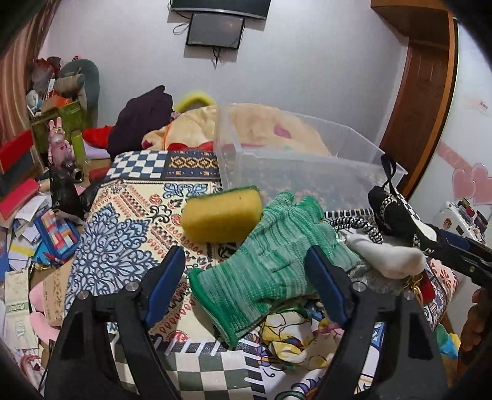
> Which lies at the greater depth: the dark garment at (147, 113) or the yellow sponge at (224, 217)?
The more distant is the dark garment.
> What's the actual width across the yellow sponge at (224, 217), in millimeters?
My estimate is 38 millimeters.
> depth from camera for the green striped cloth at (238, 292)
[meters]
The depth is 0.094 meters.
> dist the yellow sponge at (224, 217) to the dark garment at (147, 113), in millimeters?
approx 763 millimeters
